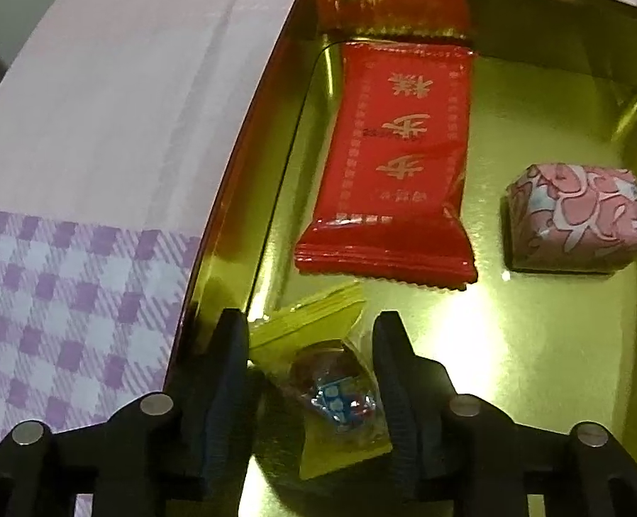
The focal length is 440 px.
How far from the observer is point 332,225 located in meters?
0.15

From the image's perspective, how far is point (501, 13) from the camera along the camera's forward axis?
0.15m

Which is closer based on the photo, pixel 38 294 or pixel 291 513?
pixel 291 513

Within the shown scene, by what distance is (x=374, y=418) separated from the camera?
0.401 feet

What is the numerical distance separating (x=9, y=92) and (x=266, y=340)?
0.826 feet

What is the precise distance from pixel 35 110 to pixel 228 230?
187 mm

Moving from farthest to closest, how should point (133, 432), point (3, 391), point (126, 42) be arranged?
point (126, 42) > point (3, 391) > point (133, 432)

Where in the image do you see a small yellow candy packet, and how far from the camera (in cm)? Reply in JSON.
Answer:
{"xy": [331, 392], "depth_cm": 12.3}

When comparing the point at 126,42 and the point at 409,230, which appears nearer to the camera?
the point at 409,230

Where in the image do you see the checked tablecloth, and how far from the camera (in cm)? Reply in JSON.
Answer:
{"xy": [37, 296], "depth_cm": 17.3}

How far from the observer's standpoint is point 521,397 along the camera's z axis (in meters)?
0.14

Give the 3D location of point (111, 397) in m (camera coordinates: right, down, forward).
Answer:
(-0.081, 0.057, 0.154)

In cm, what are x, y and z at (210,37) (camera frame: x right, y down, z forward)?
(-5.8, -11.7, 20.8)

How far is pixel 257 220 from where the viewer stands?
14.7 centimetres

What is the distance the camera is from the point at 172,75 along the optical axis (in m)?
0.20

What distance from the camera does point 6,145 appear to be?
0.21m

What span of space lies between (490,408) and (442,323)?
0.224 ft

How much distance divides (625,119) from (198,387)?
0.21m

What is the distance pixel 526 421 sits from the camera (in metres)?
0.13
